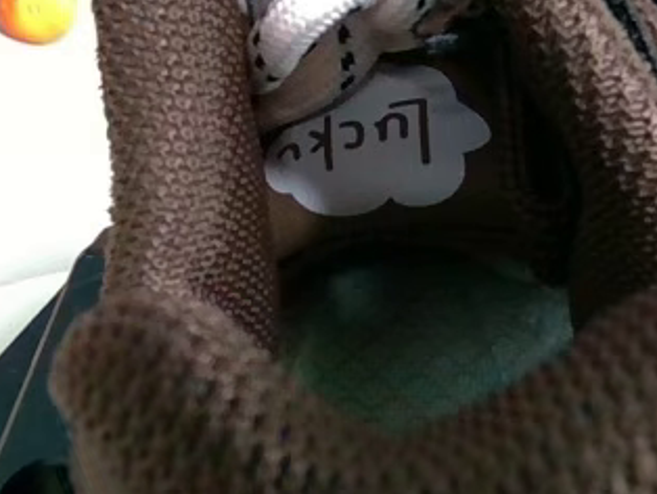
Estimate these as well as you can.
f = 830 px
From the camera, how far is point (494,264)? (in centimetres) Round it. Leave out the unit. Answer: 9
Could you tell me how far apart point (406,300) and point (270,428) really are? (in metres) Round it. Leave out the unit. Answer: 0.04
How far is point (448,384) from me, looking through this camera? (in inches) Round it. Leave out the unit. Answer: 3
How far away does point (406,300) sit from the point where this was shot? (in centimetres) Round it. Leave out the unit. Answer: 9
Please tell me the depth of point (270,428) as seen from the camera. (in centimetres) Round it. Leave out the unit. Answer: 6
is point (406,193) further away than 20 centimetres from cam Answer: nope
